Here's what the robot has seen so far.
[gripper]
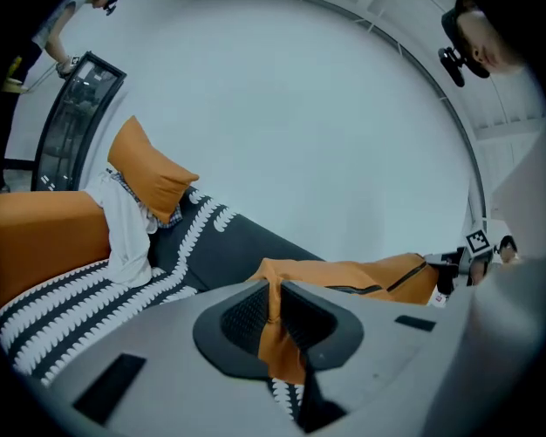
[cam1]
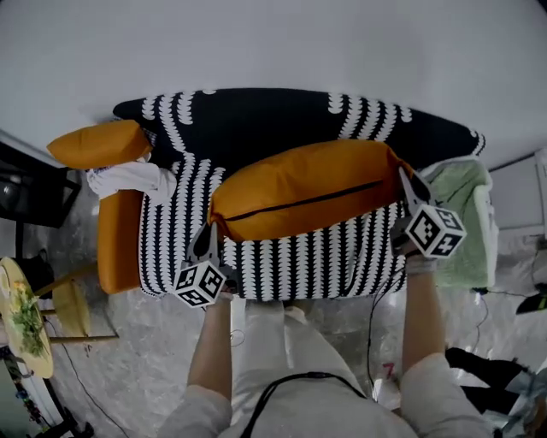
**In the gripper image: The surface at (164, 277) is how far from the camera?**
around 35.3 cm

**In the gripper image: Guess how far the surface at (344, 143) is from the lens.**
around 50.2 cm

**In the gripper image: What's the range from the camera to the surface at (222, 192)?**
around 49.9 cm

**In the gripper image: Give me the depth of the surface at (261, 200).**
around 51.0 cm

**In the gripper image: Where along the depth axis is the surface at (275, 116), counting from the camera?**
around 47.7 cm

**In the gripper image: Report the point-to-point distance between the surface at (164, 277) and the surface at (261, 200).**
around 45.3 cm

